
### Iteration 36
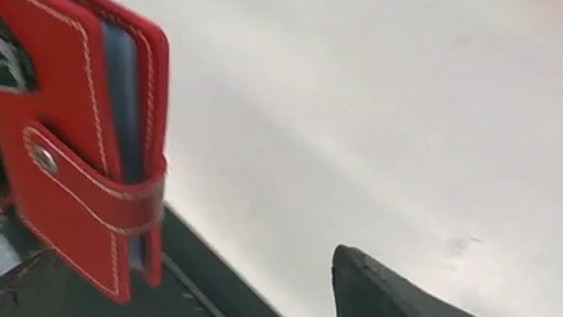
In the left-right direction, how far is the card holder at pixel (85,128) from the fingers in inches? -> Estimate: 1.2 inches to the left.

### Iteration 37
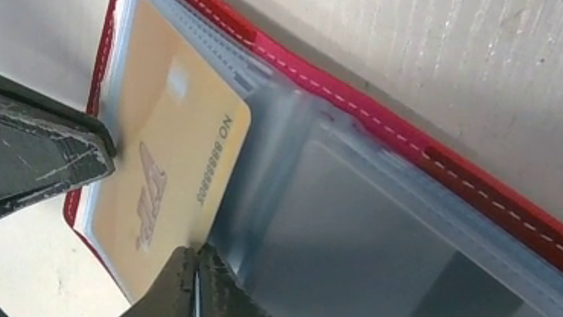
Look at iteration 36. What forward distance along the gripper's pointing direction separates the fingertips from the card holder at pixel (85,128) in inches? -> The card holder at pixel (85,128) is 1.3 inches ahead.
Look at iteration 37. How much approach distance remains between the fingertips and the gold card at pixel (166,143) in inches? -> 1.2 inches more.
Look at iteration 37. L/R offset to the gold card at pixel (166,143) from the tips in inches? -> Something like 0.3 inches to the left.
